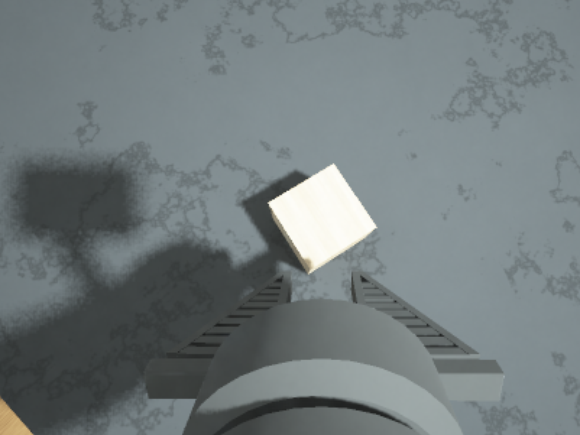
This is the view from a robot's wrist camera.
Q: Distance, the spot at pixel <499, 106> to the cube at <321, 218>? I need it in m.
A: approx 0.155 m
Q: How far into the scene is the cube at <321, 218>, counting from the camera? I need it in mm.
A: About 186 mm from the camera.
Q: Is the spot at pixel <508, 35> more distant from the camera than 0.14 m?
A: Yes
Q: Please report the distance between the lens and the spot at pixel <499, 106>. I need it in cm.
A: I'd estimate 23.9 cm.
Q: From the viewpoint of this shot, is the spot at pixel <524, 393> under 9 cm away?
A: No
